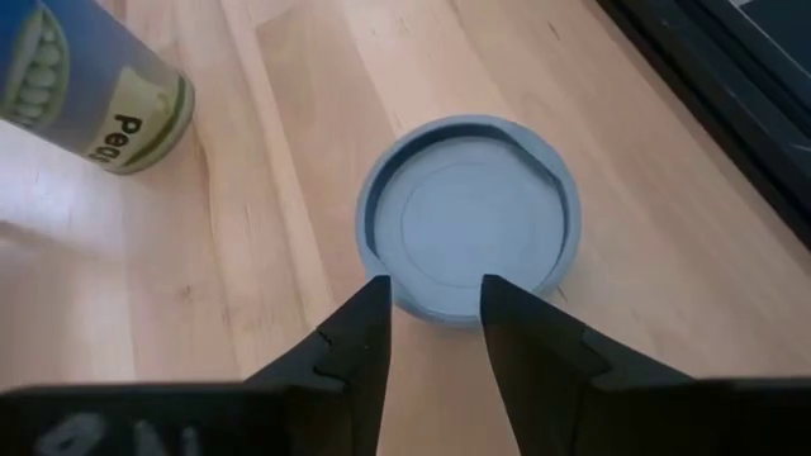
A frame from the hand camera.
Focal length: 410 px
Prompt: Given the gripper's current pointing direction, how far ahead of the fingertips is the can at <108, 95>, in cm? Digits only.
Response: 9.3

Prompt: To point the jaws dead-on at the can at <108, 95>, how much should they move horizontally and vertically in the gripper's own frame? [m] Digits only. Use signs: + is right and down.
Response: [-0.141, -0.047]

